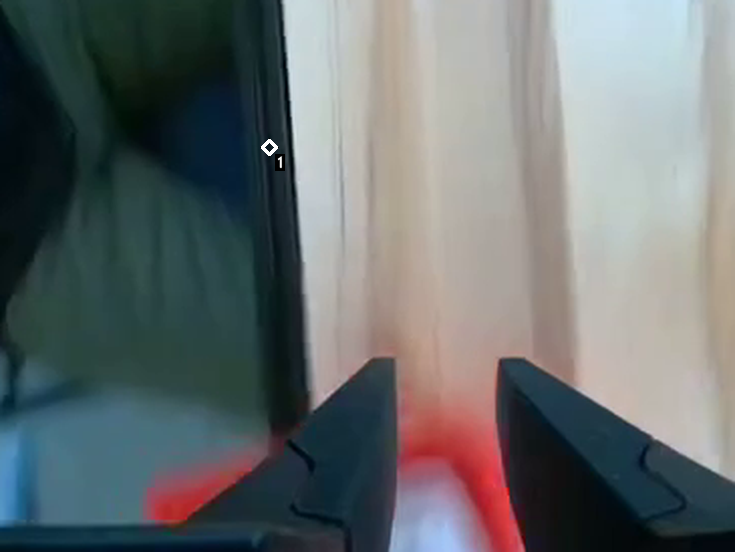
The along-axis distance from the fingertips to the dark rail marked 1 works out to 13.3 cm.
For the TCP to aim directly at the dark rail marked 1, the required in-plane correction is 5.5 cm to the left and 1.6 cm up.
